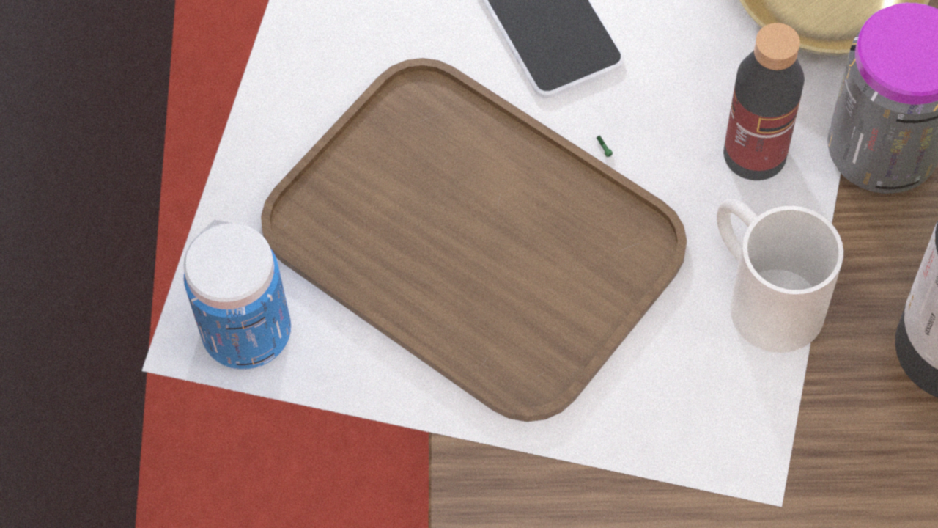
So is the spot at pixel 253,259 further from the camera than 0.8 m, would you say?
Yep.
Give me the depth of the bolt near 604,147. Roughly is fine. Use a full sentence.
The distance between the lens and the bolt near 604,147 is 1.5 m.
Give the depth of the jar near 237,296 relative to the camera. Roughly is fine. Use a full sentence.
Judging by eye, the jar near 237,296 is 1.3 m from the camera.
Estimate how far from the lens the tray near 475,237 is. Roughly is fine. Use a full sentence.
The tray near 475,237 lies at roughly 1.5 m from the camera.
distance camera the mug near 785,263
Roughly is fine. Use a full sentence.
Measured from the camera, the mug near 785,263 is 1.5 m away.
Is the spot at pixel 405,433 nearer the camera than the spot at pixel 226,228, or is it the reverse? Use a full sentence.
Measured from the camera, the closer of the spot at pixel 405,433 and the spot at pixel 226,228 is the spot at pixel 226,228.
